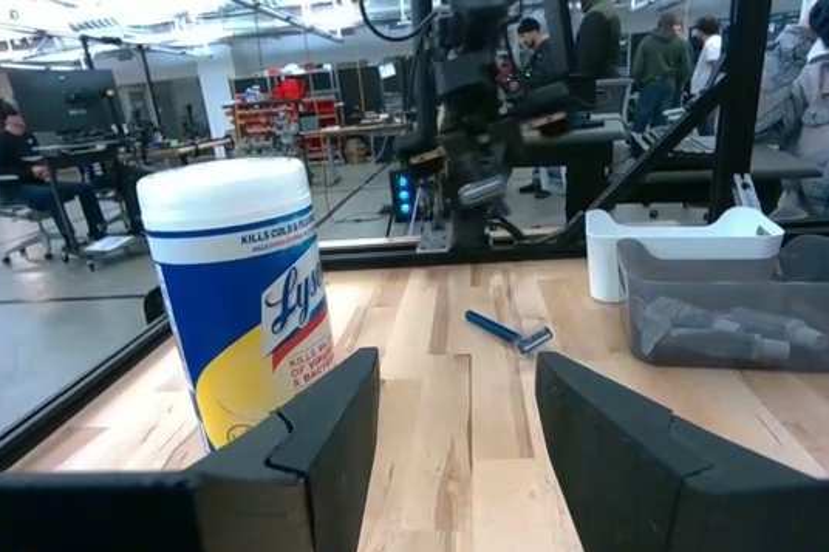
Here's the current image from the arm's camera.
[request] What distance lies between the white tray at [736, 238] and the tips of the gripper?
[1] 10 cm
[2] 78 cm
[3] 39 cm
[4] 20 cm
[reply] 3
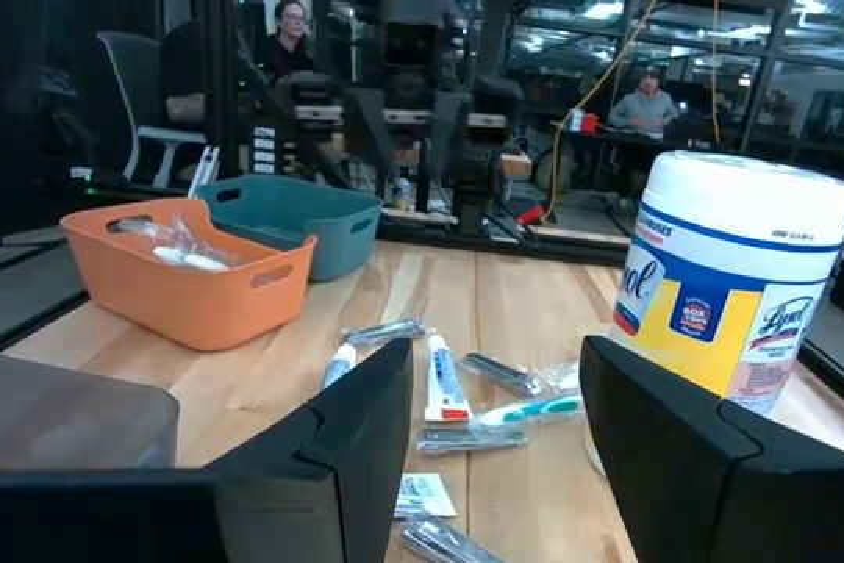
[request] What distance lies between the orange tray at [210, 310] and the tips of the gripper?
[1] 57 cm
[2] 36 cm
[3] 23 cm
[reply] 2
